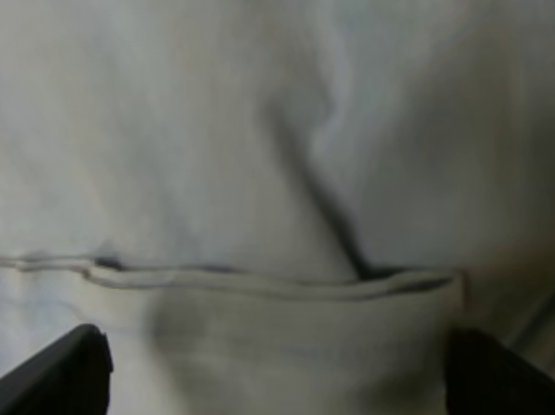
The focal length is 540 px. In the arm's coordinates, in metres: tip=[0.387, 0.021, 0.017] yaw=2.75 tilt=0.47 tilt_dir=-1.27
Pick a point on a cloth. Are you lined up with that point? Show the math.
Cloth: at (256, 112)
Going straight down, the gripper lands at: (308, 312)
Gap right in the picture ≈ -0.013 m
Gap up in the picture ≈ 0.044 m
Picture right, in the arm's axes = (cos(yaw), sin(yaw)) = (cos(2.75), sin(2.75)) = (-0.924, 0.382)
Picture up, in the arm's axes = (-sin(yaw), cos(yaw)) = (-0.382, -0.924)
Move = gap right × picture right + gap up × picture up = -0.013 × (-0.924, 0.382) + 0.044 × (-0.382, -0.924) = (-0.005, -0.046) m
New position = tip + move = (0.387, 0.021) + (-0.005, -0.046) = (0.382, -0.025) m
Length of the move = √((-0.005)² + (-0.046)²) = 0.046 m
Lined up (within 0.02 m)? 0.046 ≥ 0.02, so no
